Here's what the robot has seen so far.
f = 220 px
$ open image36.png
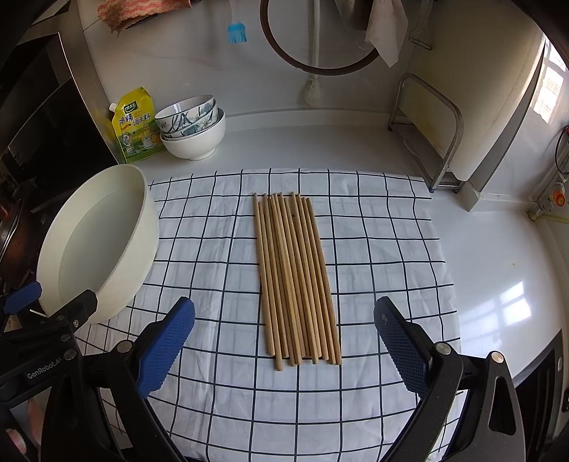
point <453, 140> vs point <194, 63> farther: point <194, 63>
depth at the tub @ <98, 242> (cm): 29.1
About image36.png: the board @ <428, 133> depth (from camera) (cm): 32.6
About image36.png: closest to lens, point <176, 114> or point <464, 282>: point <464, 282>
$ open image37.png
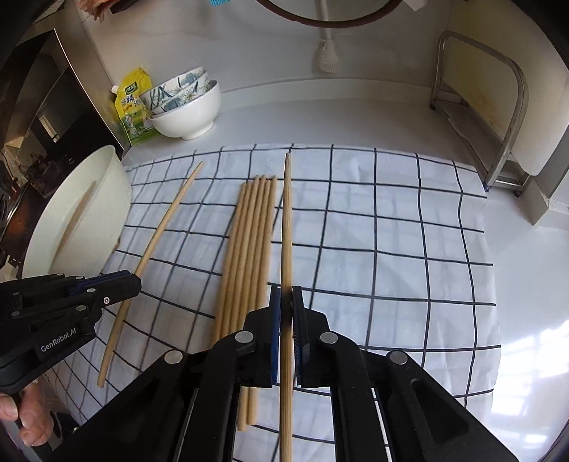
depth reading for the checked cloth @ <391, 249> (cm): 17.5
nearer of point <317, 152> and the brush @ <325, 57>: point <317, 152>
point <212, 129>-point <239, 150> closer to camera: point <239, 150>
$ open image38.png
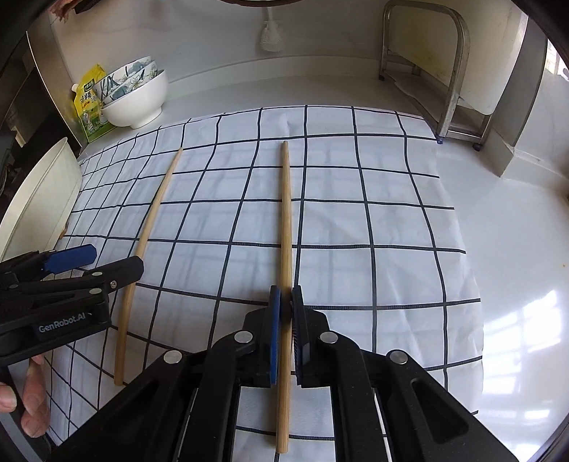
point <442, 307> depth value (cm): 10.6
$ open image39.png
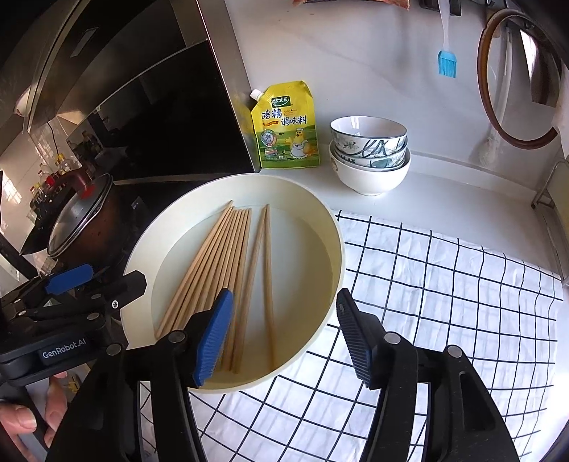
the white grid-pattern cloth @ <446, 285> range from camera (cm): 23.5
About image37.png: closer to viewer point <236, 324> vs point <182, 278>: point <236, 324>
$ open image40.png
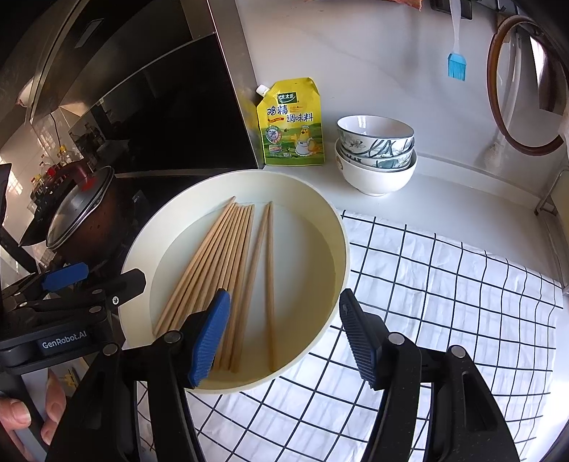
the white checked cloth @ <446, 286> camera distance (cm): 23.4
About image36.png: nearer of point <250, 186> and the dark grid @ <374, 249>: dark grid @ <374, 249>
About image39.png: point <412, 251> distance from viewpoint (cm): 27.3
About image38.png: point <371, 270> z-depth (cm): 12.7
